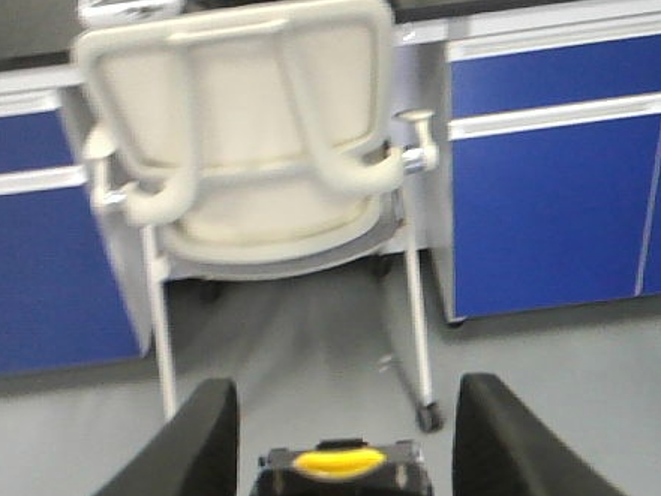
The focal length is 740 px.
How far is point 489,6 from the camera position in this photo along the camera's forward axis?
1.21m

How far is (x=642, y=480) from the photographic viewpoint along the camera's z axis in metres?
1.31

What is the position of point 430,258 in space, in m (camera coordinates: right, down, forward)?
(0.253, 0.027, 1.859)

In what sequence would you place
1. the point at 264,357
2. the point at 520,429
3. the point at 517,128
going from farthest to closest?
the point at 264,357
the point at 517,128
the point at 520,429

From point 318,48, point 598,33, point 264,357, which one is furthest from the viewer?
point 264,357

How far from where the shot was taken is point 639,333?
160.6 cm

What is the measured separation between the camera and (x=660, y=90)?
1.32m

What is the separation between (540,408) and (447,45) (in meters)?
0.73

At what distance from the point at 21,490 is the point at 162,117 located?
33.30 inches

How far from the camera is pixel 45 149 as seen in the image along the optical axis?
133.3 centimetres

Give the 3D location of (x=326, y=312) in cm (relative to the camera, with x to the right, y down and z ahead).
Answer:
(-1.1, 15.7, 180.3)

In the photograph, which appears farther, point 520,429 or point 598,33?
point 598,33

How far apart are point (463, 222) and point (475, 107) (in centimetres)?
24.9

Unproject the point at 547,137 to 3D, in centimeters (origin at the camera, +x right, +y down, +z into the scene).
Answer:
(40.2, -20.5, 136.2)

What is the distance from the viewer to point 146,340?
5.420 ft

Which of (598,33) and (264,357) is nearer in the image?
(598,33)

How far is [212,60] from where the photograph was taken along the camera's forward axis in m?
1.00

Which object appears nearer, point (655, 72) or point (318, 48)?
point (318, 48)

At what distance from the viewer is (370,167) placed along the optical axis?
1.17 metres

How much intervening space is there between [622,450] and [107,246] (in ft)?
3.44

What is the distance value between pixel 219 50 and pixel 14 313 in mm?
854

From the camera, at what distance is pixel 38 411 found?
1.64 m

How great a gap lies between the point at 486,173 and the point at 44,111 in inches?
31.46
